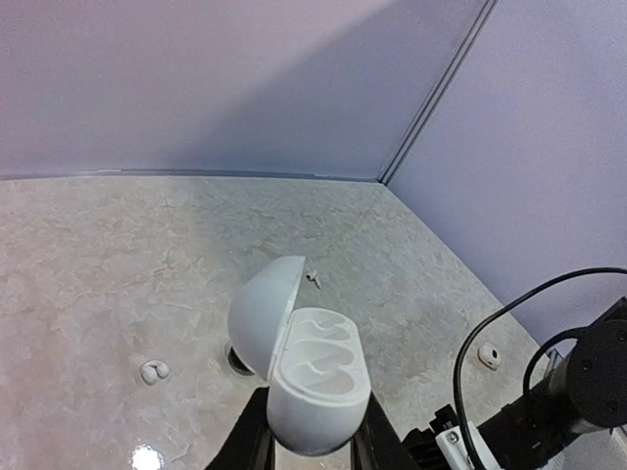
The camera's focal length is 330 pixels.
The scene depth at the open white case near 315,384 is 2.7 inches.
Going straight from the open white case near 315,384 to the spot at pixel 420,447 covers 4.2 inches.
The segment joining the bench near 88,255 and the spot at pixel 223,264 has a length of 7.4 inches.
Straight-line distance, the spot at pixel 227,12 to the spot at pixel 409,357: 24.1 inches.
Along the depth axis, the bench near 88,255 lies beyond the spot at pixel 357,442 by 10.9 inches.
